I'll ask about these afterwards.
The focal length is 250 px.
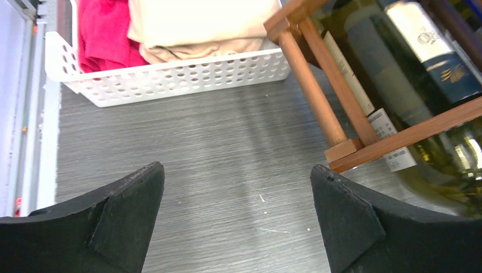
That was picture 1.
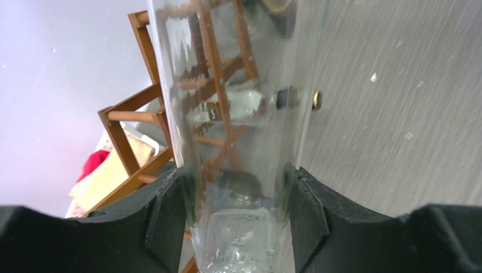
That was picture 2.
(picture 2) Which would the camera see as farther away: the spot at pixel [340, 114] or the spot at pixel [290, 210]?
the spot at pixel [340, 114]

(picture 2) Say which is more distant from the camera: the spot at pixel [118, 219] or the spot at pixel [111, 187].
the spot at pixel [111, 187]

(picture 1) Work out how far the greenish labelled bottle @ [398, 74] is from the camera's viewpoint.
0.172 meters

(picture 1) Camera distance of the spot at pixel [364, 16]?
0.186 meters

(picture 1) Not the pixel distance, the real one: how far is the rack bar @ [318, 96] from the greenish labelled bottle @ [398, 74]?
0.058 meters

